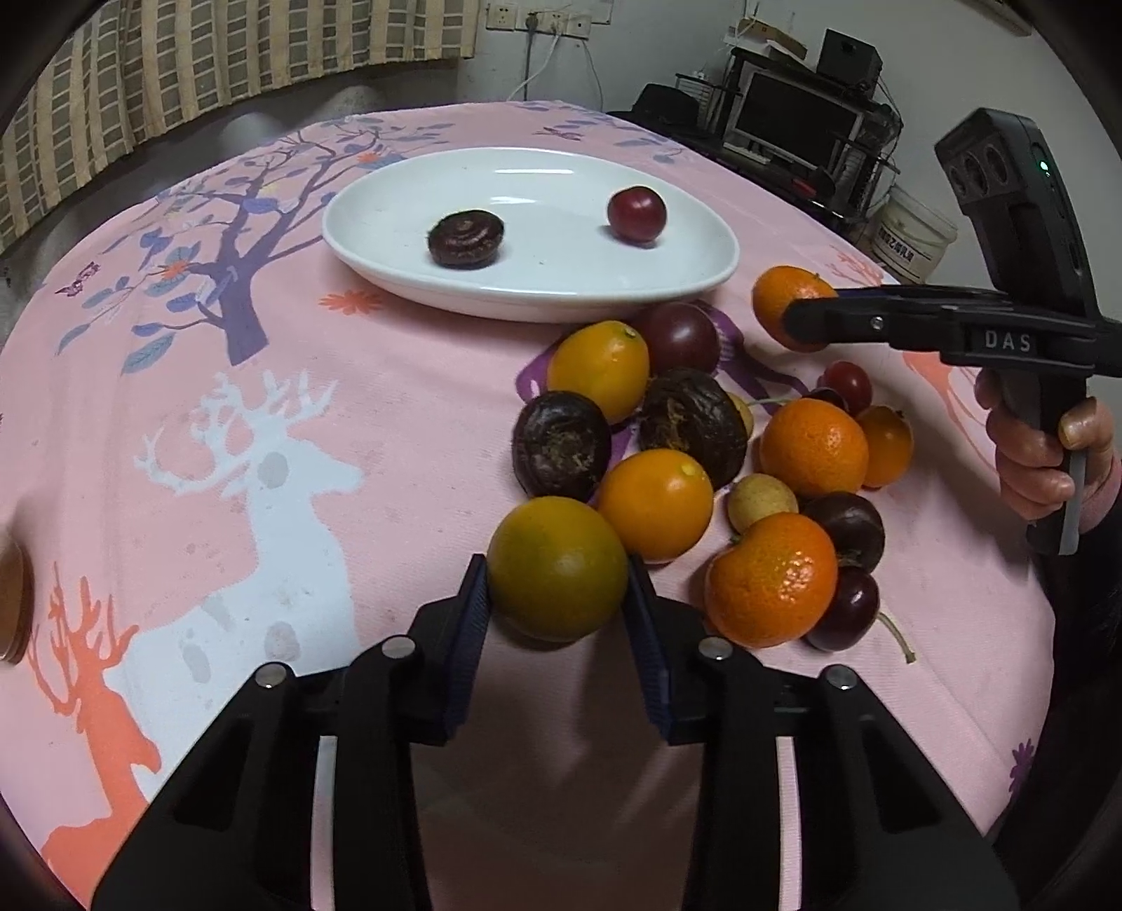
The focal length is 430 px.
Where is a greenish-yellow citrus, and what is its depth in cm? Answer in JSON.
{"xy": [558, 568], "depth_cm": 9.9}
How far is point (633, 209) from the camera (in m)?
0.24
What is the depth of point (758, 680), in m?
0.07
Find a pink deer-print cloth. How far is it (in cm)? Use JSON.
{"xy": [295, 421], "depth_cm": 15.2}
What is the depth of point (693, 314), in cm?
16.4
